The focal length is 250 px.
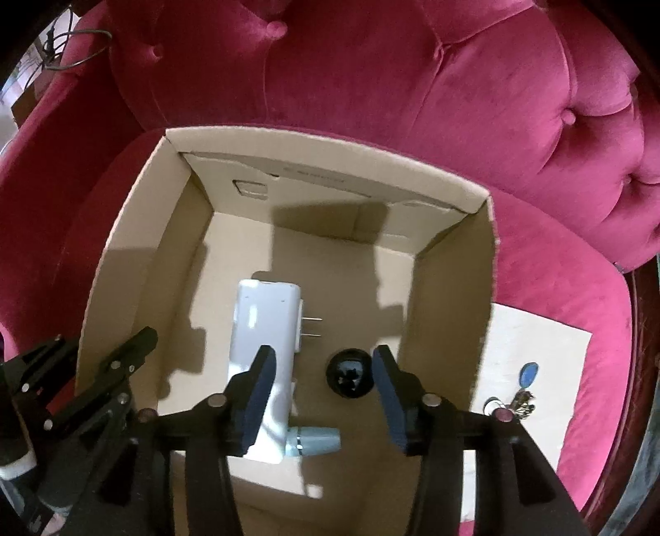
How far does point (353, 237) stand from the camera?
219mm

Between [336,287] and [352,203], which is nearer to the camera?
[352,203]

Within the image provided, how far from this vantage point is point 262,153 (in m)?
0.14

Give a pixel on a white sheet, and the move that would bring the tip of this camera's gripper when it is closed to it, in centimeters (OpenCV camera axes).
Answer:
(536, 351), offset (23.1, 3.6, 6.9)

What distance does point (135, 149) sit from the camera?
0.28 meters

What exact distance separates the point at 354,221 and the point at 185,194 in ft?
0.45

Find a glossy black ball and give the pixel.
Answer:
[351,377]

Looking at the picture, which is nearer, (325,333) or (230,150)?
(230,150)

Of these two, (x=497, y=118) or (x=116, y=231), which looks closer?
(x=116, y=231)

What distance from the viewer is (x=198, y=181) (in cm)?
18.0

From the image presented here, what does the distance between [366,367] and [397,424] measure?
0.302 feet

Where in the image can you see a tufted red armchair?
(413, 83)

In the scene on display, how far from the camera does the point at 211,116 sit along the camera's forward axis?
28.0 centimetres

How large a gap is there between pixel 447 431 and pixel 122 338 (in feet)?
0.60

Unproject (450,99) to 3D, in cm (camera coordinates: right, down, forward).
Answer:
(13.1, -19.3, 18.7)

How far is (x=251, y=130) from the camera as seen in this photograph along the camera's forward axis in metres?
0.12

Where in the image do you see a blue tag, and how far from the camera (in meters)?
[529,374], 0.191 meters

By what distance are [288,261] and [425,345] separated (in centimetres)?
13.4

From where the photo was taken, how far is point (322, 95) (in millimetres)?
232

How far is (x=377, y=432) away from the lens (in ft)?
0.60

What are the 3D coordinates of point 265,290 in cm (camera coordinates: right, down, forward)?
(-4.0, 0.3, 17.1)

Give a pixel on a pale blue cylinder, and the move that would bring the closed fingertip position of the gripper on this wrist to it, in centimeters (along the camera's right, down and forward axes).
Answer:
[317,443], offset (-0.6, 8.0, 3.2)
